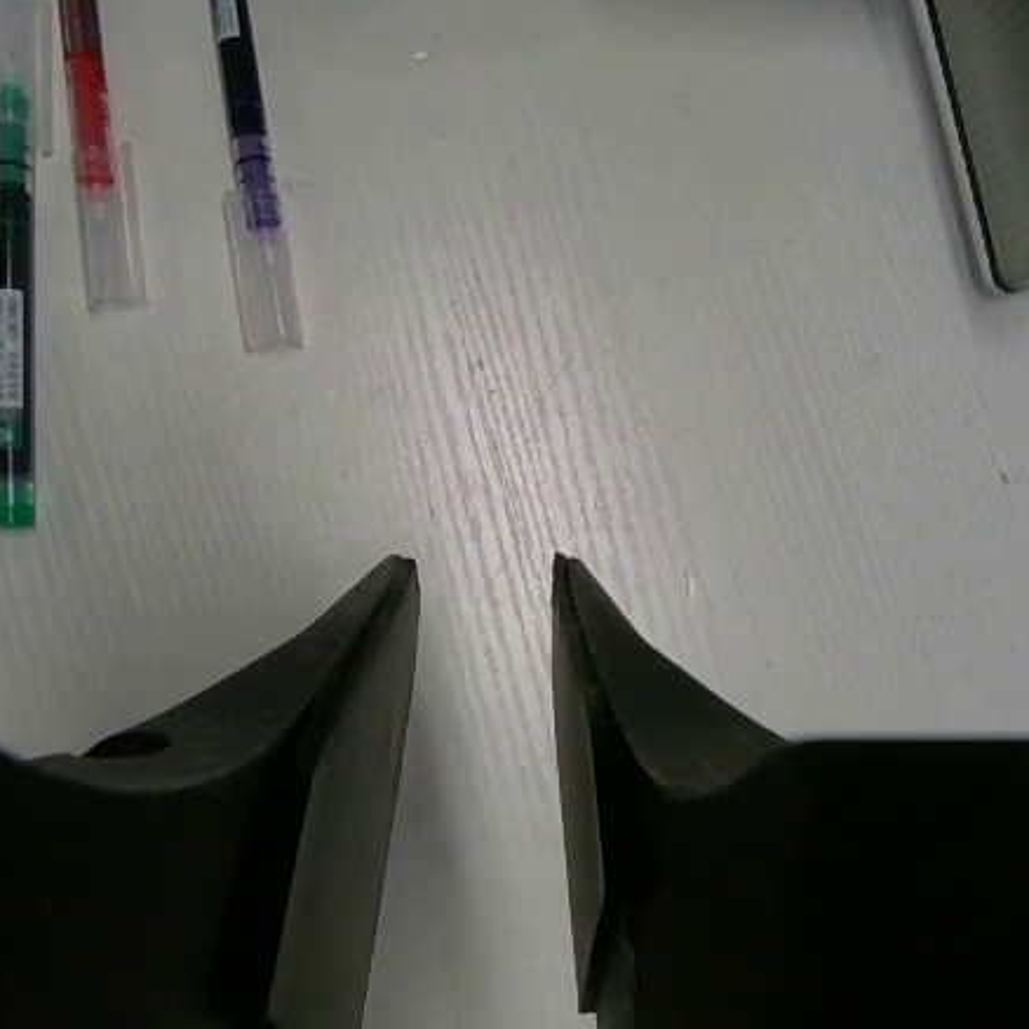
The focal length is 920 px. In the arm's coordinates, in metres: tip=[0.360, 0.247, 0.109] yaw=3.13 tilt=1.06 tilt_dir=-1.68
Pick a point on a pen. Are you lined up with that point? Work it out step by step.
Pen: pixel (252, 207)
Spot straight below the gripper: (438, 599)
Error right in the picture ~ -0.051 m
Error up in the picture ~ 0.099 m
Picture right, in the arm's axes = (cos(yaw), sin(yaw)) = (cos(3.13), sin(3.13)) = (-1.000, 0.012)
Picture up, in the arm's axes = (-sin(yaw), cos(yaw)) = (-0.012, -1.000)
Move = error right * picture right + error up * picture up = -0.051 * (-1.000, 0.012) + 0.099 * (-0.012, -1.000) = (0.050, -0.100) m
Target = tip + move = (0.360, 0.247) + (0.050, -0.100) = (0.410, 0.147) m
Distance to move = sqrt(0.050**2 + (-0.100)**2) = 0.112 m
Lined up (within 0.02 m)? 0.112 >= 0.02, so no
